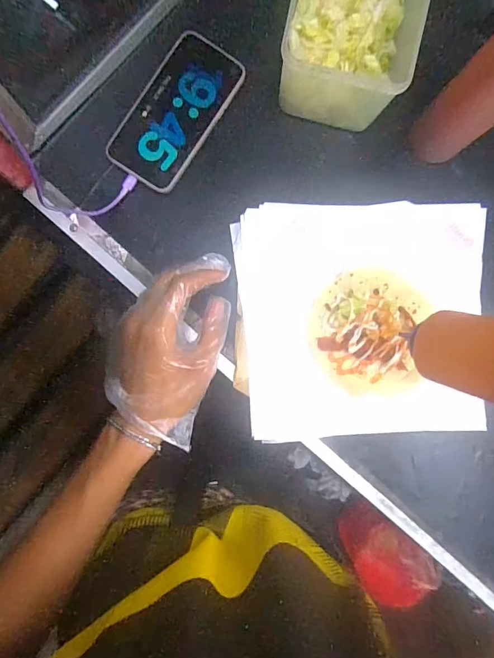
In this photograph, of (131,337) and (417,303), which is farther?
(417,303)

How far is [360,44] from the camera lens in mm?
431

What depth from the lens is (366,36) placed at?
0.43 metres

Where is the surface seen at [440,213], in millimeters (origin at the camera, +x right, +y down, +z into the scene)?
(217, -130, 463)

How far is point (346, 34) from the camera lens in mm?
428

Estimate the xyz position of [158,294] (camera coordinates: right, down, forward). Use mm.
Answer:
(-75, -29, 348)

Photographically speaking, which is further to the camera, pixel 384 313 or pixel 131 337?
pixel 384 313

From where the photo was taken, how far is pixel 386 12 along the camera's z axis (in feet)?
1.43

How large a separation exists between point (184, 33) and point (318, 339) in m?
0.36

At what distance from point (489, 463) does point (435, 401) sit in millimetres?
97

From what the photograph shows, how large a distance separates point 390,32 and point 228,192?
9.53 inches

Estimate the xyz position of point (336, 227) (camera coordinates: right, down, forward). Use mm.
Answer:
(99, -114, 459)

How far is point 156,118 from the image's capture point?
44.8 centimetres

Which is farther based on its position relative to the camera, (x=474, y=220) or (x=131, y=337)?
(x=474, y=220)

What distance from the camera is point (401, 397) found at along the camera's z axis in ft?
1.49

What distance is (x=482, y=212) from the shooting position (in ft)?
1.50

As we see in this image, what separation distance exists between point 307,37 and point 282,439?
415 millimetres

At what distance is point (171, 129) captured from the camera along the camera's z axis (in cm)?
45.0

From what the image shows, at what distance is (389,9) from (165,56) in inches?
9.64

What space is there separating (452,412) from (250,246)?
0.29 metres

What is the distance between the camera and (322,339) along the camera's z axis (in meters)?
0.45
